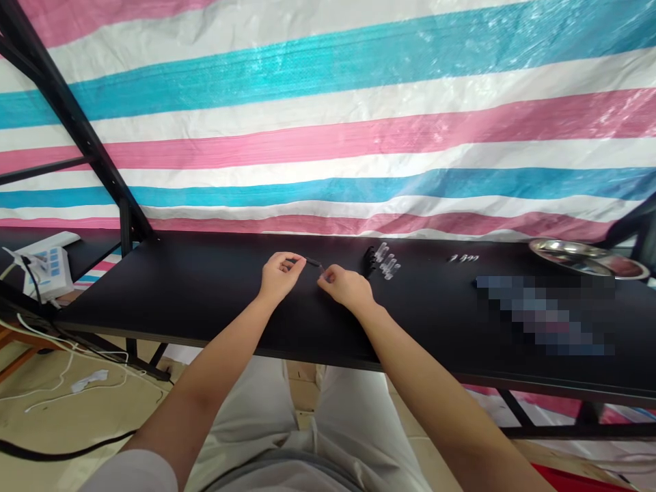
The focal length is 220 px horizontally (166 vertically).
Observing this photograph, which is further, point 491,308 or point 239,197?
point 491,308

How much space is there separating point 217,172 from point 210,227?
0.242 meters

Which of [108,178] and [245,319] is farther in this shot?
[108,178]

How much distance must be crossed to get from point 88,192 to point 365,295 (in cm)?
78.7

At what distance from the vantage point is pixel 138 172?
0.407 meters

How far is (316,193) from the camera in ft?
1.714

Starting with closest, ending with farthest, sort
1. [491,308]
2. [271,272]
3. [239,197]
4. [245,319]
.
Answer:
1. [245,319]
2. [271,272]
3. [239,197]
4. [491,308]

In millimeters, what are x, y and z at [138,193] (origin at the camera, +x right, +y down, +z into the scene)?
(-496, -191, 455)

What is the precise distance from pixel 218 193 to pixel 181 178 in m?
0.097

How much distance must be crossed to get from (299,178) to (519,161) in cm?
37.2

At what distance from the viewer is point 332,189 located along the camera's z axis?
520 mm

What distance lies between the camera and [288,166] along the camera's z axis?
442 millimetres

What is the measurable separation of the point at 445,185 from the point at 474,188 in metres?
0.046

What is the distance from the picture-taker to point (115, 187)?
41.1 centimetres

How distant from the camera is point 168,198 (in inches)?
18.26

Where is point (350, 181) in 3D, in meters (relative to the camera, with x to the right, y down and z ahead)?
(0.039, -0.182, 0.505)

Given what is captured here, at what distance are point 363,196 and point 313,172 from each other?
0.132 m

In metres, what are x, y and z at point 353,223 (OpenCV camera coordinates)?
(0.053, -0.076, 0.602)

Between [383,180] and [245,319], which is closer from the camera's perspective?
[245,319]

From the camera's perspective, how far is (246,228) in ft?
1.918

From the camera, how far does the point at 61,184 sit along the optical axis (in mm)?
389

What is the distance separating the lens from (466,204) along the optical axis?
596 millimetres

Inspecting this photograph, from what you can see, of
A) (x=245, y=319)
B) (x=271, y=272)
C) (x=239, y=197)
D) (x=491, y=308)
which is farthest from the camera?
(x=491, y=308)
